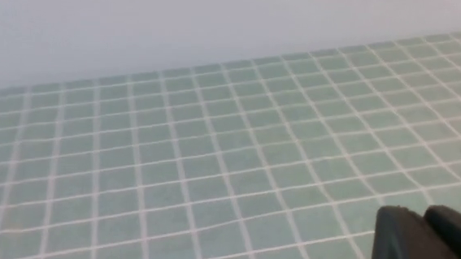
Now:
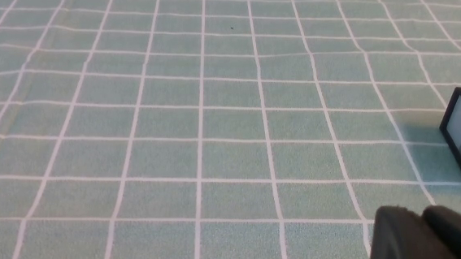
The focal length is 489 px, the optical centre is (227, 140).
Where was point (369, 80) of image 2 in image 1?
[296, 242]
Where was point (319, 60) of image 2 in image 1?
[250, 224]
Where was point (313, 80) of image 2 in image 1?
[247, 251]
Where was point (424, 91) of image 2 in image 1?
[343, 247]
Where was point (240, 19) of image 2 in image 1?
[173, 184]
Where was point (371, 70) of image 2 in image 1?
[296, 229]
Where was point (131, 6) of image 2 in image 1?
[71, 188]
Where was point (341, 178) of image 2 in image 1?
out of view
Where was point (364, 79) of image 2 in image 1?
[291, 241]
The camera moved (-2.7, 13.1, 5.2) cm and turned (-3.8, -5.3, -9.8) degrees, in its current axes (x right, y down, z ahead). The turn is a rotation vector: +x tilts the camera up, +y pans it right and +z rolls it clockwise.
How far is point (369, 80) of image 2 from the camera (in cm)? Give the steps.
Match in image 1: (296, 242)
Lens distortion: small
Without the rotation = (296, 242) rotated by (3.8, 5.3, 9.8) degrees = (326, 224)
Parallax in y = 224 − 80 = 144 px
Pixels from centre = 224 − 140 = 84 px
Depth = (focal length × move down − pixels from centre × move ahead) ÷ parallax = (489 × 13.1 − 84 × 5.2) ÷ 144 = (6405.9 − 436.8) ÷ 144 = 5969.1 ÷ 144 = 41.5 cm
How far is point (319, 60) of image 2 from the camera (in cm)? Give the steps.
Match in image 1: (250, 224)
Lens distortion: small
Without the rotation = (250, 224) rotated by (3.8, 5.3, 9.8) degrees = (283, 198)
Parallax in y = 198 − 60 = 138 px
Pixels from centre = 198 − 140 = 58 px
Depth = (focal length × move down − pixels from centre × move ahead) ÷ parallax = (489 × 13.1 − 58 × 5.2) ÷ 138 = (6405.9 − 301.6) ÷ 138 = 6104.3 ÷ 138 = 44.2 cm
